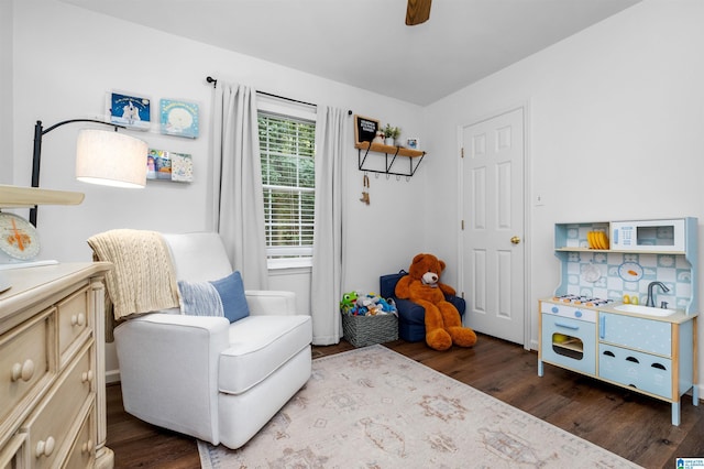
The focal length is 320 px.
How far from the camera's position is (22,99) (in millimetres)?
1982

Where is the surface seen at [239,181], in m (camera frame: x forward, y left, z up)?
(2.57, 0.90, 0.43)

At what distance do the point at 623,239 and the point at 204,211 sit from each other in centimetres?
297

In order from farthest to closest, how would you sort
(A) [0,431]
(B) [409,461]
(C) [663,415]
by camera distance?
(C) [663,415] > (B) [409,461] > (A) [0,431]

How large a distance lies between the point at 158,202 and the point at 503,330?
3155mm

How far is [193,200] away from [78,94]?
0.96 meters

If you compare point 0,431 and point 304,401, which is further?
point 304,401

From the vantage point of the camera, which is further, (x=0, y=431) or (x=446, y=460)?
(x=446, y=460)

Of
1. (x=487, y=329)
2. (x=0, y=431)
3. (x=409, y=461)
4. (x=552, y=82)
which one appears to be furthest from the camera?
(x=487, y=329)

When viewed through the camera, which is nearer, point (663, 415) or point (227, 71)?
point (663, 415)

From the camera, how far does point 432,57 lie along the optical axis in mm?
2779

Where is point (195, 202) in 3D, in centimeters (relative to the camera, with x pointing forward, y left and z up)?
(251, 123, 25)

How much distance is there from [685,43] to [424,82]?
1863mm

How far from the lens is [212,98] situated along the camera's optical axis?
2582 mm

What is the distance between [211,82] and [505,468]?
121 inches

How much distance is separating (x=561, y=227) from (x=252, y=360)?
241 cm

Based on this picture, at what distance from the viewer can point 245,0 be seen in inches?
83.8

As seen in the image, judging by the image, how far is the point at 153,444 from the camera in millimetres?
1551

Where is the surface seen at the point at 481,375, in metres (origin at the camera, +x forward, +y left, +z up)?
(2.27, -0.92, -1.00)

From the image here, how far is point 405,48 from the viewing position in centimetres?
265

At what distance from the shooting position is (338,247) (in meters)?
3.03

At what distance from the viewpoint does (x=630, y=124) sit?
2189 mm

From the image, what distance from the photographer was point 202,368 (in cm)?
146
